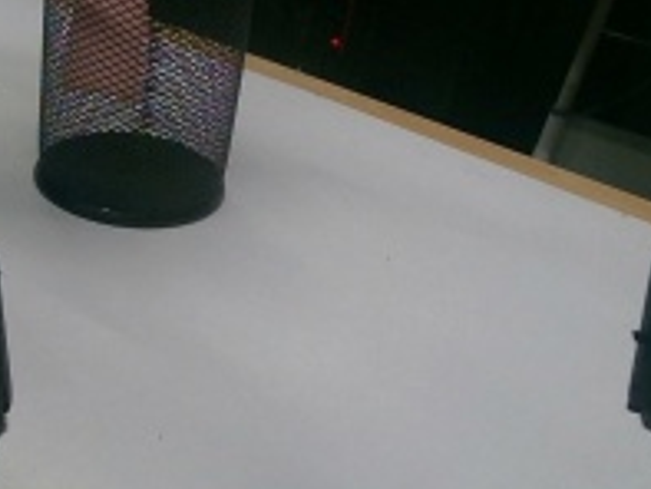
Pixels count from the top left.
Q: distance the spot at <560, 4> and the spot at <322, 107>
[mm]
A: Around 1322 mm, point to point.
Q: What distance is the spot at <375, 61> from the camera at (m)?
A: 1.900 m or so.
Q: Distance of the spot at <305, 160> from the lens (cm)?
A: It's roughly 38.3 cm from the lens.
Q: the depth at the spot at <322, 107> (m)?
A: Somewhere near 0.466 m.
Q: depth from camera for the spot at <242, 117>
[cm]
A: About 42.0 cm from the camera.
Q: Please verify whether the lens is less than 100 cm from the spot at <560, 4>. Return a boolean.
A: False
